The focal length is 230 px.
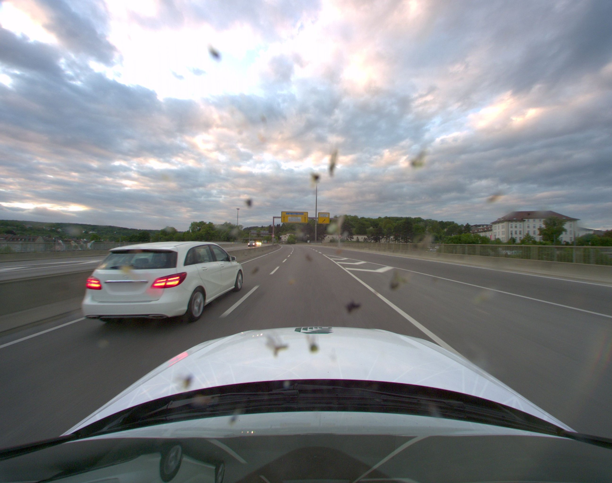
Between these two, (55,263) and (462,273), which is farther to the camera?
(462,273)

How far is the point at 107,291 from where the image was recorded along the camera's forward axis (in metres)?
3.03

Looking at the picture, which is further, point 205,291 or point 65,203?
point 205,291

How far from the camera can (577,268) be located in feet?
29.5

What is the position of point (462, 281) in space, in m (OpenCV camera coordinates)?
(5.55, 1.50, 8.35)

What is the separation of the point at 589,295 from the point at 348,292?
6.44 meters

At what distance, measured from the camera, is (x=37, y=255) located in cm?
708

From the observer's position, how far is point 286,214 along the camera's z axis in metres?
49.1

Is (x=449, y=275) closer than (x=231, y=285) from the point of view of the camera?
No

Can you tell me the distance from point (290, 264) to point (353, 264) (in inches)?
160

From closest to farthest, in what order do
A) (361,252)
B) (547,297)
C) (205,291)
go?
(205,291)
(547,297)
(361,252)

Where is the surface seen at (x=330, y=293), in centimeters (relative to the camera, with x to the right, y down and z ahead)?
(58, 154, 664)

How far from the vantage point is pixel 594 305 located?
17.3 ft

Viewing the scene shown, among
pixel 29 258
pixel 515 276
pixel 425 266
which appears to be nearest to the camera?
pixel 29 258

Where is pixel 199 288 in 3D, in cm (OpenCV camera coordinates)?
(-221, 94, 455)

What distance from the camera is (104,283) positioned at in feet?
9.97

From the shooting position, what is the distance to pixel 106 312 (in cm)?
299

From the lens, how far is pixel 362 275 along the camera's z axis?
32.7 feet

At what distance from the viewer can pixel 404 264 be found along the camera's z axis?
1398 cm

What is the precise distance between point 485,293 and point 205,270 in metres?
7.39

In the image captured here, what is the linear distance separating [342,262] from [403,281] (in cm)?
746

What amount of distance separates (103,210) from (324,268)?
10.1 meters

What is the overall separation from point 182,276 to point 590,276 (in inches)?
527
